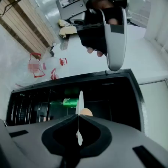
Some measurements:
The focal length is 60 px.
[request] Let me know the depth of the spot at (x=100, y=76). (Unit: cm) Digits only.
[reply] 22.2
[request] how far between the spot at (x=71, y=35) and the spot at (x=56, y=34)
(Unit: cm) Digits only.
[reply] 65.9
[request] the depth at the spot at (x=68, y=65)? (Unit: cm) Digits only.
[reply] 94.5
[request] Okay, the spot at (x=58, y=84) versus the spot at (x=71, y=35): which one's closer to the camera?
[reply] spot at (x=58, y=84)
[request] Which sits further from the lens, the spot at (x=76, y=89) or the spot at (x=56, y=34)?
[reply] spot at (x=56, y=34)
[request] what is distance of the spot at (x=81, y=47) to the camera
(Unit: cm) Digits only.
[reply] 110.5
[request] What is the direct line distance between the spot at (x=68, y=65) and the spot at (x=100, y=76)? (Unit: cm) Digits only.
[reply] 84.5
[request] Length of the straight line joining the spot at (x=58, y=84) and the spot at (x=81, y=47)? (Unit: cm) Digits only.
[reply] 117.7
